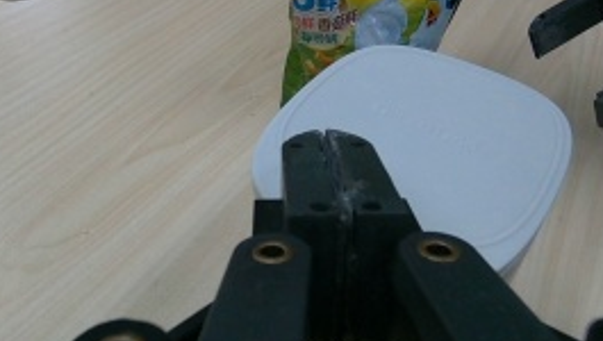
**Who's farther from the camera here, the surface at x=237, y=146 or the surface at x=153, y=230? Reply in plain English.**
The surface at x=237, y=146, I'd say.

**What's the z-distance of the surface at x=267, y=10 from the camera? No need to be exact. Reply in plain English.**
It's about 415 mm away.

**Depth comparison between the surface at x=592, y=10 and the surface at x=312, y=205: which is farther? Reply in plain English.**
The surface at x=592, y=10, by depth.

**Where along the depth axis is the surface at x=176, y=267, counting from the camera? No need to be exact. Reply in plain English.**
Around 239 mm.

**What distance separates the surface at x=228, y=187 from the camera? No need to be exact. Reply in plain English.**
The depth is 274 mm.

